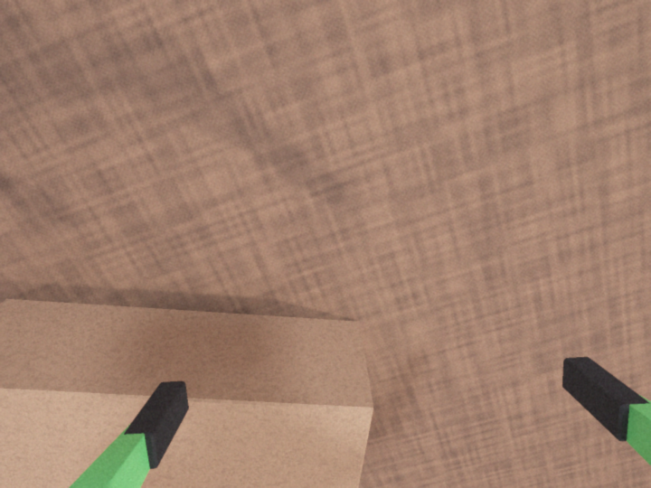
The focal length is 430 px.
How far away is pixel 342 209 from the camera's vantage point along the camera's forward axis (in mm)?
181

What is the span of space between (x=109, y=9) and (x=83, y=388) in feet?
0.44

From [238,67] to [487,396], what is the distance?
0.664 feet

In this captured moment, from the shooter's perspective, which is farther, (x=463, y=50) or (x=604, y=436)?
(x=604, y=436)

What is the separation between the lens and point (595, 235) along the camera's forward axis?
190 millimetres

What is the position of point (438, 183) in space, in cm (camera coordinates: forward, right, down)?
(17.8, 4.7, -2.5)

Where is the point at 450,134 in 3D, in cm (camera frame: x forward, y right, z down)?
(16.9, 5.0, -4.4)

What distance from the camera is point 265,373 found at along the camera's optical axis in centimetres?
16.7

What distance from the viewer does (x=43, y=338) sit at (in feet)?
0.57

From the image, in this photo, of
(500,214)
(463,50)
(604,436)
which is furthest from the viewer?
(604,436)

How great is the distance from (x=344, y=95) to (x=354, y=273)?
78mm

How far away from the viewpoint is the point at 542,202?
0.18m

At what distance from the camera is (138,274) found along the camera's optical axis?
0.631 feet

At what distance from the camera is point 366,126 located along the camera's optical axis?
16.7 cm

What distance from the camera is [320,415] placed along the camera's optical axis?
6.14 inches

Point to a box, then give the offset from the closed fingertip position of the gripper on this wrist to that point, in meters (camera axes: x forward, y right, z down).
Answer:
(234, 375), offset (0.049, -0.048, 0.013)

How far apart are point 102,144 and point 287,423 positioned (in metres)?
0.13

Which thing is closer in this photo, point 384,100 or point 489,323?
point 384,100
